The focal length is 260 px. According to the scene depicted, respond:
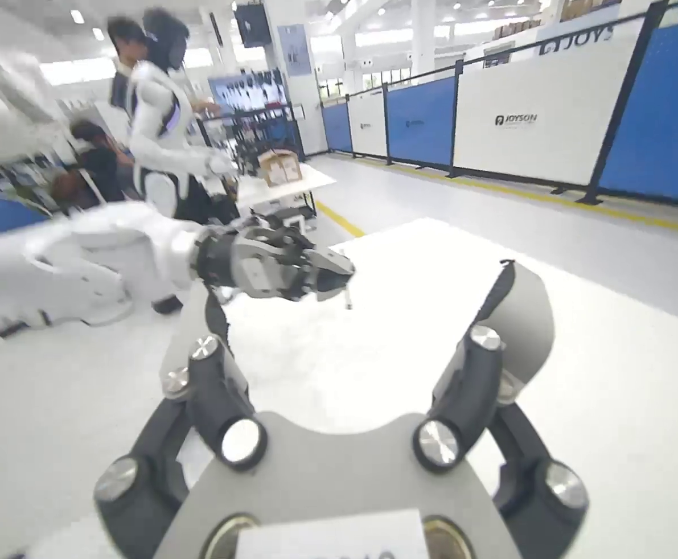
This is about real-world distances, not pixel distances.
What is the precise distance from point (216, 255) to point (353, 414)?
0.231 meters

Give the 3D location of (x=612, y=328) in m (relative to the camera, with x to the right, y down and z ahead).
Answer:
(0.352, 0.063, 0.298)

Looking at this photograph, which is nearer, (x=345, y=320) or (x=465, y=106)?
(x=345, y=320)

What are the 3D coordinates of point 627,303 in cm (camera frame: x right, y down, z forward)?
(40.4, 3.3, 32.1)

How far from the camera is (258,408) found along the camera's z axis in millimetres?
337

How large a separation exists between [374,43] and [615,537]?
19.198 feet

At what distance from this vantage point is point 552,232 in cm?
138.4

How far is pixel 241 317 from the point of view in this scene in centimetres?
47.9

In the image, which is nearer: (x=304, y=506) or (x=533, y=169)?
(x=304, y=506)

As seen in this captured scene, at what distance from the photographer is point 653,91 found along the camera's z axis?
1.080 metres

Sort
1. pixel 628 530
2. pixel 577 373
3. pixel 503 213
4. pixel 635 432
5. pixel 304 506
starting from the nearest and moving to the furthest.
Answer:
pixel 304 506 → pixel 628 530 → pixel 635 432 → pixel 577 373 → pixel 503 213

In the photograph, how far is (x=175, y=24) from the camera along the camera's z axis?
3.454ft

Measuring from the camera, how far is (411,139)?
2.760 meters

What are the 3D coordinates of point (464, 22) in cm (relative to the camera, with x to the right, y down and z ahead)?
(200.8, -411.0, 359.1)

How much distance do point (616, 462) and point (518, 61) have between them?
235.7 centimetres

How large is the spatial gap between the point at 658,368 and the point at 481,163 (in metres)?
2.408

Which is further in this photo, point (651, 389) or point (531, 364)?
point (651, 389)

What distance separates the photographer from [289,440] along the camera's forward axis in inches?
2.33

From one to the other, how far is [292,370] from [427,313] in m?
0.217

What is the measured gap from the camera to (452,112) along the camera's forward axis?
2.126 m

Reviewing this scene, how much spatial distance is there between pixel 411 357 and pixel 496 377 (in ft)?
0.950

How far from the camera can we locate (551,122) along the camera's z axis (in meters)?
1.533

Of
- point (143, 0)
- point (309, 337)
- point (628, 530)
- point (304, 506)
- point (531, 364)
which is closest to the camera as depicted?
point (304, 506)
